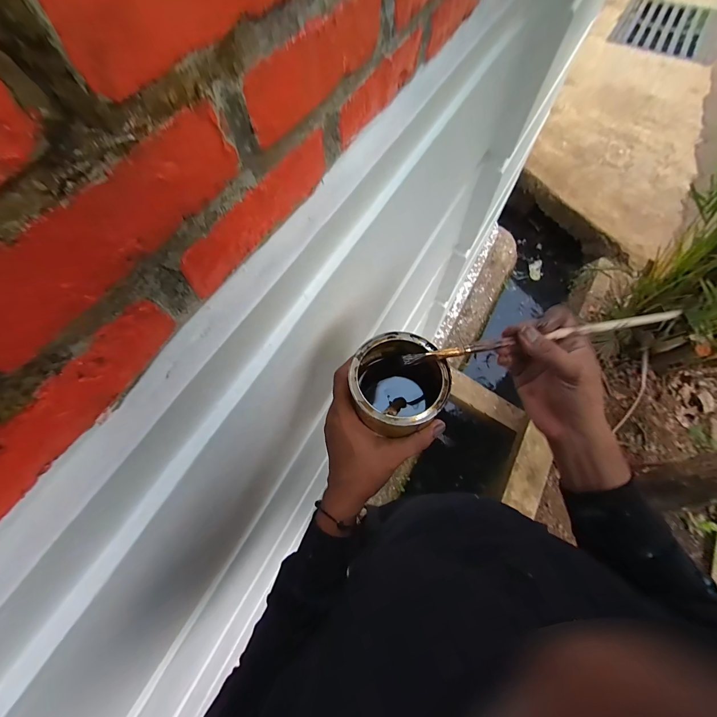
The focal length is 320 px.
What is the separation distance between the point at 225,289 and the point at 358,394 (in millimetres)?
149

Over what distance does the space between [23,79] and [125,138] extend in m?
0.03

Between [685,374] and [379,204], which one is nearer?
[379,204]

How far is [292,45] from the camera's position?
7.41 inches

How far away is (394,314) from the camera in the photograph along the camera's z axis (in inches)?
42.64

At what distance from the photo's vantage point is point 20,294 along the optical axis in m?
0.13

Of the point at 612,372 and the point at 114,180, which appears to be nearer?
the point at 114,180

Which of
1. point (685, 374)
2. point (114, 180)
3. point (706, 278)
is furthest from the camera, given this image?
point (685, 374)

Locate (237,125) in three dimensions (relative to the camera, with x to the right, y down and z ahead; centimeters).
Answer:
(-7.0, -13.5, 18.6)

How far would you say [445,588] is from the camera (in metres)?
0.44

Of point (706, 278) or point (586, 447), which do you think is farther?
point (706, 278)

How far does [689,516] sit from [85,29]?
1858 mm

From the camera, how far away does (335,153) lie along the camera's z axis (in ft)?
0.93

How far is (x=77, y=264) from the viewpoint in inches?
5.53

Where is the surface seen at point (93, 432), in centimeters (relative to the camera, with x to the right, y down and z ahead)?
(-16.1, 4.5, 19.4)

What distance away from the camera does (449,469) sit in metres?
1.77

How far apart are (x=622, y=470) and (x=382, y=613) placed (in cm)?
34.2

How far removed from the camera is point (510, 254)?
2034 millimetres

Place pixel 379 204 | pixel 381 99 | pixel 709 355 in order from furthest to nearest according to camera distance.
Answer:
1. pixel 709 355
2. pixel 379 204
3. pixel 381 99

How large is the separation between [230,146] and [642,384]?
171.7 cm

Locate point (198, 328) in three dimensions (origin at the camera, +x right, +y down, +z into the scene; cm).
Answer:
(-11.4, -2.1, 22.9)

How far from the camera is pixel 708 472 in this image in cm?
89.9

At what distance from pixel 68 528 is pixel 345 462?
215 millimetres
